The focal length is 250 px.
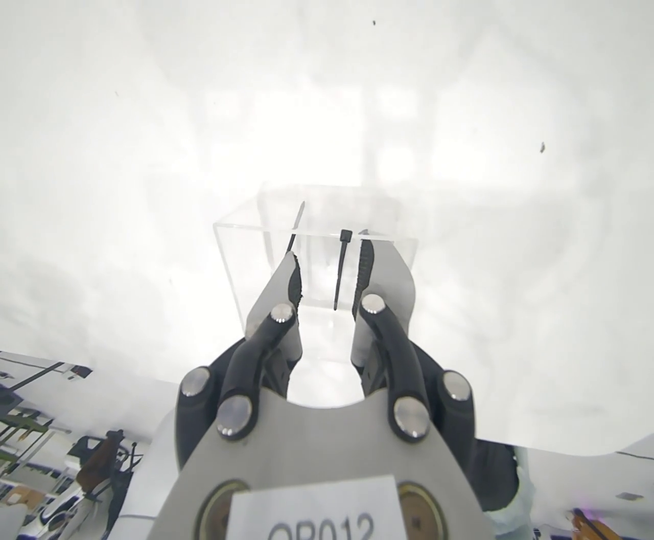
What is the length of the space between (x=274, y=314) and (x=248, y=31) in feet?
0.394

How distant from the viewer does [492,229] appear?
0.131m

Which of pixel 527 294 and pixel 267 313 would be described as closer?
pixel 267 313

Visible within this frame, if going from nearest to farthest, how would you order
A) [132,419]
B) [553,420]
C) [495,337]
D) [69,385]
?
[495,337] < [553,420] < [69,385] < [132,419]

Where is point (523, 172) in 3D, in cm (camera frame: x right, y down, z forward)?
(9.4, -4.2, 11.3)

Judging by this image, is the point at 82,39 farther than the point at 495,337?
No

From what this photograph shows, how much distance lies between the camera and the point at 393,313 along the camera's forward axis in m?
0.087

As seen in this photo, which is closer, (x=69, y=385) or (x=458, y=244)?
(x=458, y=244)

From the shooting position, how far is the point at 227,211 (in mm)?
150

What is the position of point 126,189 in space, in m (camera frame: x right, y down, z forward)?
(-0.137, -0.046, 0.151)

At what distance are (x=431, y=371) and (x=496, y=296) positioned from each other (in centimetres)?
11.4

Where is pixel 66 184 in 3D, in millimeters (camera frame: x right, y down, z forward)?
(-184, -52, 155)

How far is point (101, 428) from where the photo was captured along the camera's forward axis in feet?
9.590

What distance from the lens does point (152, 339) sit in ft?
0.822

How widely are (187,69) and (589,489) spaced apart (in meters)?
3.169

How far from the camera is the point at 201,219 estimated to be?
0.156 meters

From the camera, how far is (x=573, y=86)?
9.3cm

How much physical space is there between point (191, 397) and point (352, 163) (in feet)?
0.390

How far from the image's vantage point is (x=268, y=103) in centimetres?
11.2

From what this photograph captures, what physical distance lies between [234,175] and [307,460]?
0.448ft

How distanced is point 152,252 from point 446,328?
23.7 cm

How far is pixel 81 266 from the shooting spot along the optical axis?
0.660 ft

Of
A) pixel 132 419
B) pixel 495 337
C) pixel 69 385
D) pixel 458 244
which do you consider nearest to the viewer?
pixel 458 244
